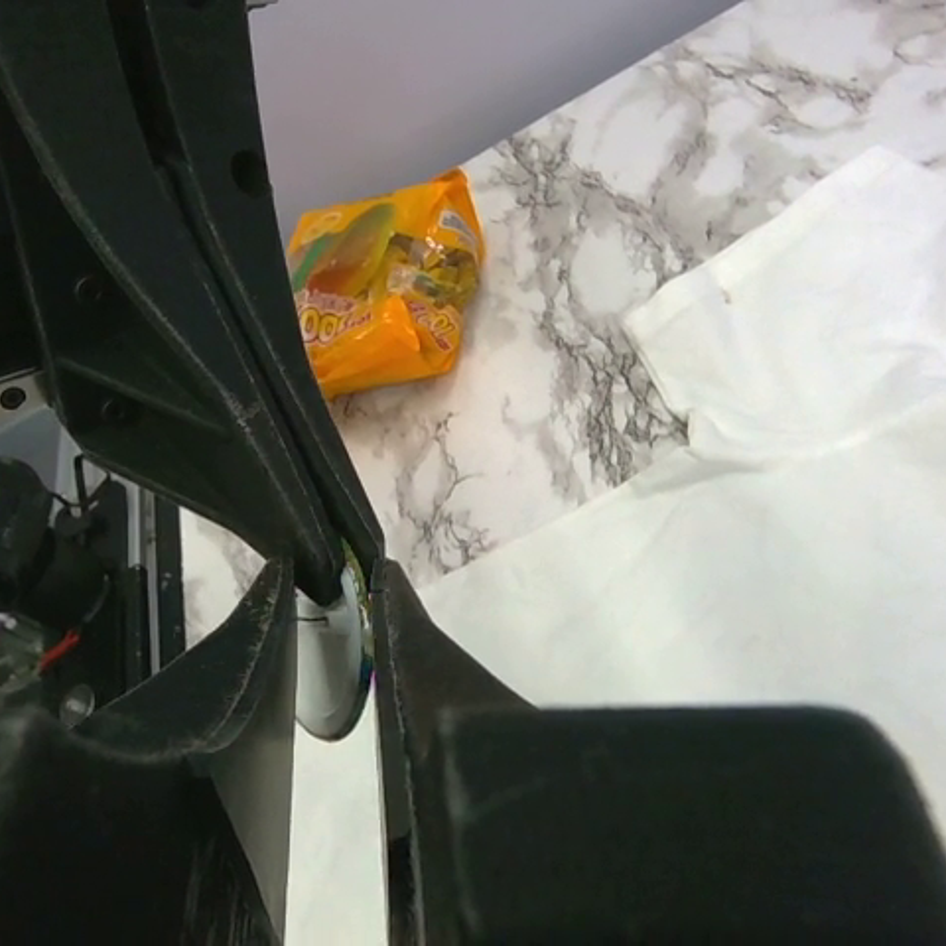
[request] How far apart sideways are the gripper tips and the white T-shirt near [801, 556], and in what direction? Report lengths in centimeters. Tell me briefly.
[reply] 21.0 cm right, more or less.
[request] Robot self-check: advance 7 cm in gripper direction; still short of the white T-shirt? (Y/N)
[reply] Y
